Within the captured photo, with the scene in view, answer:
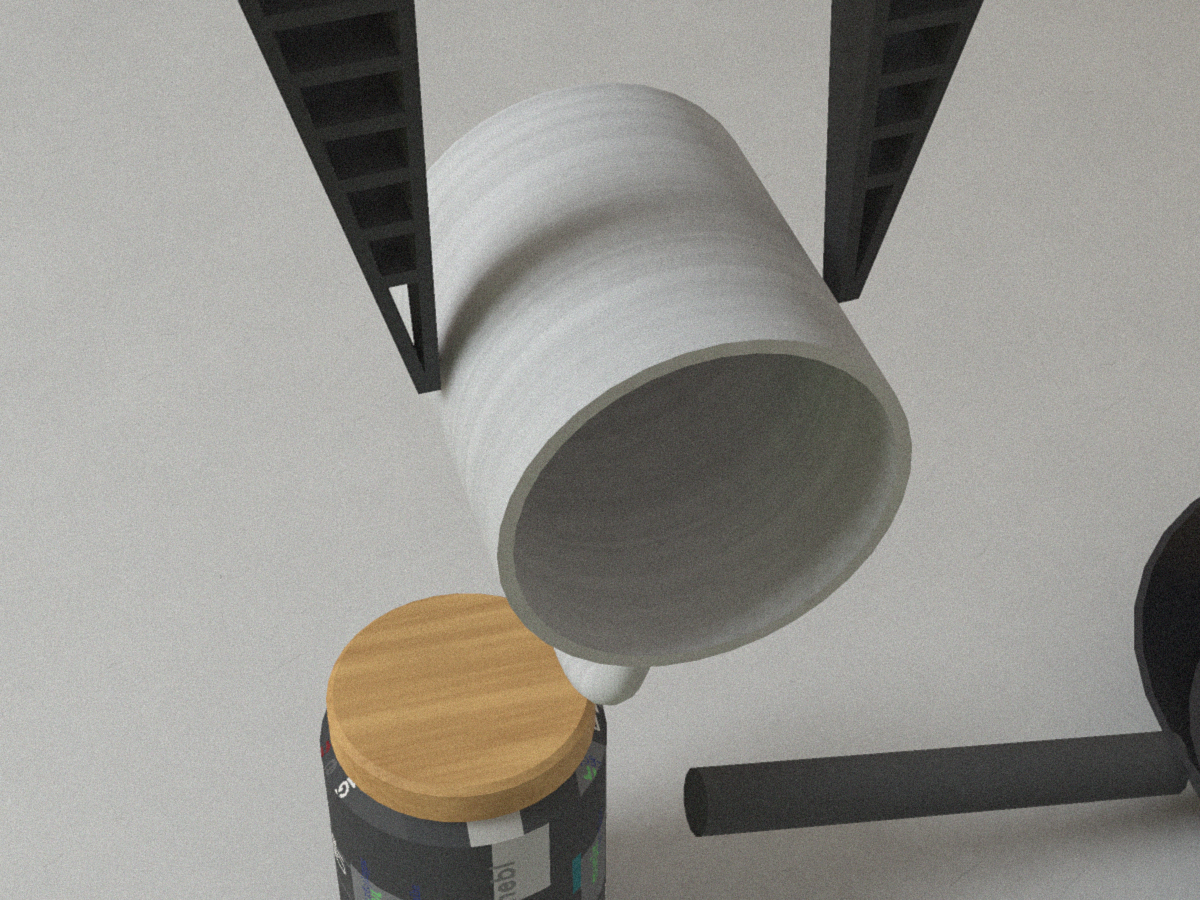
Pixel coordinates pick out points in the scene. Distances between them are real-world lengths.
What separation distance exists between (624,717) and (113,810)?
0.184m

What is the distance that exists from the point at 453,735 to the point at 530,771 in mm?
25

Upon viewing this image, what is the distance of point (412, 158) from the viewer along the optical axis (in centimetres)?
35.2

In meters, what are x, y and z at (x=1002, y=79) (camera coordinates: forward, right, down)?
(1.090, 0.208, -0.191)

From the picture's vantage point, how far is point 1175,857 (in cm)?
72.6

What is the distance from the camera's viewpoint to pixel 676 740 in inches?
30.07

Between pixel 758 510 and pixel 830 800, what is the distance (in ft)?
0.856

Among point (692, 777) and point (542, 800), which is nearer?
point (542, 800)

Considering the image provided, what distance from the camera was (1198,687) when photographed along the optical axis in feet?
2.552

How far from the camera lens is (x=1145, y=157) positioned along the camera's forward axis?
40.88 inches

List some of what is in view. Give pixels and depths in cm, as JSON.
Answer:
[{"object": "mug", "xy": [688, 464], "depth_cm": 44.1}]

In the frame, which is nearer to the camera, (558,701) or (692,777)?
(558,701)

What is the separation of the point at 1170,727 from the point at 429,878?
27.0 cm

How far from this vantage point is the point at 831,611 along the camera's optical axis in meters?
0.811

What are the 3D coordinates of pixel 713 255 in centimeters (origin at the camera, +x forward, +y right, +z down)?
(37.5, 2.0, -3.4)

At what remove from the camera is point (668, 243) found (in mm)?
376

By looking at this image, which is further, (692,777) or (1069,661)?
(1069,661)

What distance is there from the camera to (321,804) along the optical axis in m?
0.742
